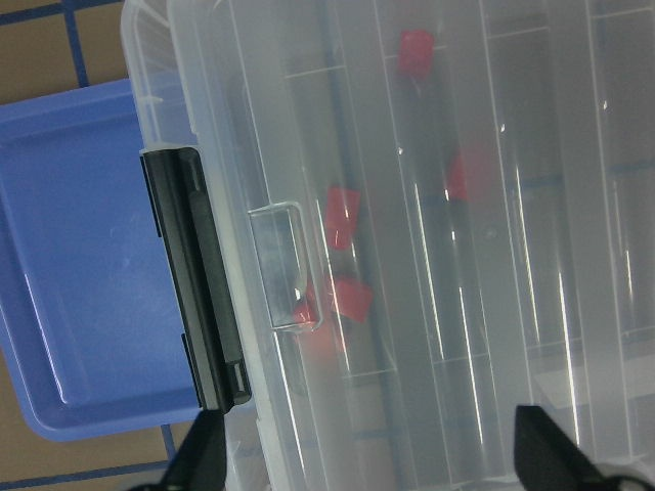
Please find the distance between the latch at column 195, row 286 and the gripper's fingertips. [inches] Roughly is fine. Roughly 7in.
